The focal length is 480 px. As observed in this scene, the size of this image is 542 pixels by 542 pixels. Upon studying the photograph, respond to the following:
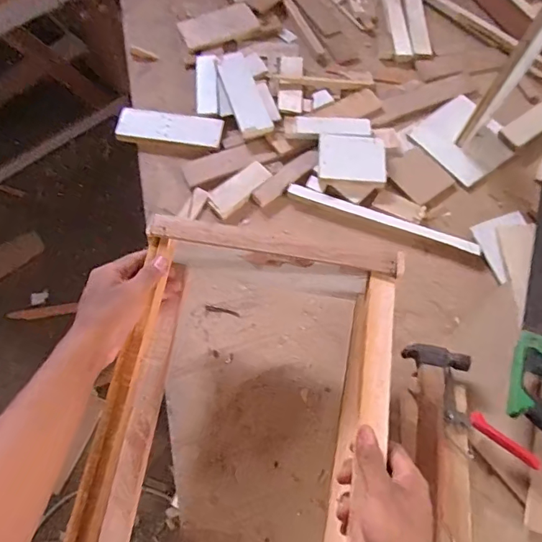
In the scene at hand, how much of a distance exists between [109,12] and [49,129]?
1.461 feet

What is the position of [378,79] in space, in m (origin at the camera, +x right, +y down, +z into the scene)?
(0.213, -0.379, 0.950)

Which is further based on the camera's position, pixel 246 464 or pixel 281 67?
pixel 281 67

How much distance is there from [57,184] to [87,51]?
469 mm

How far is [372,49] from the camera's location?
0.979 metres

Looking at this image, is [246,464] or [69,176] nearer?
[246,464]

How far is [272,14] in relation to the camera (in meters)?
1.007

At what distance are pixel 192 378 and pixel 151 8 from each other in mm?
809

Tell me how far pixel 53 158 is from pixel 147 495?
3.860 feet

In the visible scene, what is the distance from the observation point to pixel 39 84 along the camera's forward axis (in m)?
1.542

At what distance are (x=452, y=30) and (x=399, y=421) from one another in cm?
83.0

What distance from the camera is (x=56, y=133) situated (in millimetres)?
1688

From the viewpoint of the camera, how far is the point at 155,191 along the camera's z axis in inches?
32.61

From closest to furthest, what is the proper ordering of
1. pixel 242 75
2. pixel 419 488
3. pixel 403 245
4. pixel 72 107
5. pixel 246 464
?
1. pixel 419 488
2. pixel 246 464
3. pixel 403 245
4. pixel 242 75
5. pixel 72 107

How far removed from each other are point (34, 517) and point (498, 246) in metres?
0.711

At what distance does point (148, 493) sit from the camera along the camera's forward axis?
4.277ft

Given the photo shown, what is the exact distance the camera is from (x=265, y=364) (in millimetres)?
702

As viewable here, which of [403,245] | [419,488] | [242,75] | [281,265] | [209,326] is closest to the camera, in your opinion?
[419,488]

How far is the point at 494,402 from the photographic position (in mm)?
678

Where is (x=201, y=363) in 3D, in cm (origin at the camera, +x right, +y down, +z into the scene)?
(-10.1, 13.3, 69.4)

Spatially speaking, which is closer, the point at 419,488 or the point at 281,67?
the point at 419,488

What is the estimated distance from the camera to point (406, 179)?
83.0 cm

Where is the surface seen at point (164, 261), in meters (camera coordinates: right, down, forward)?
(-0.121, -0.010, 0.543)
